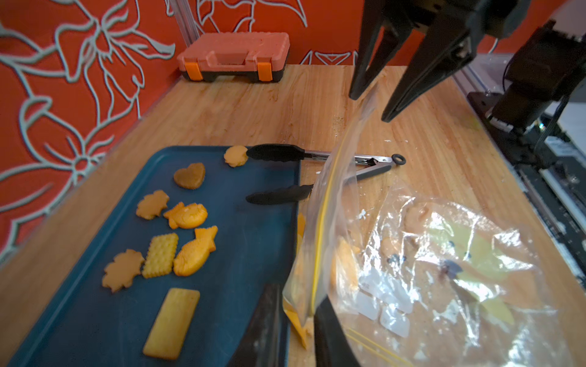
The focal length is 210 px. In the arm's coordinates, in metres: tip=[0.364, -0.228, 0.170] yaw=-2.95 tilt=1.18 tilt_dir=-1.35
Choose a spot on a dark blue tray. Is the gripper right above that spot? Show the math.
Dark blue tray: pixel (247, 241)
Spot straight below the gripper: (307, 333)
Error right in the image ~ -0.075 m
Error up in the image ~ 0.092 m
Image right, in the arm's axes = (cos(yaw), sin(yaw)) = (cos(-2.95), sin(-2.95)) = (-0.982, -0.190)
Image up, in the arm's axes = (-sin(yaw), cos(yaw)) = (0.190, -0.982)
Move = error right * image right + error up * image up = -0.075 * (-0.982, -0.190) + 0.092 * (0.190, -0.982) = (0.091, -0.076) m
Goal = tip + move = (0.364, -0.228) + (0.091, -0.076) = (0.455, -0.304) m
Distance to move = sqrt(0.091**2 + (-0.076)**2) = 0.119 m
Lined up (within 0.02 m)? 0.119 >= 0.02, so no
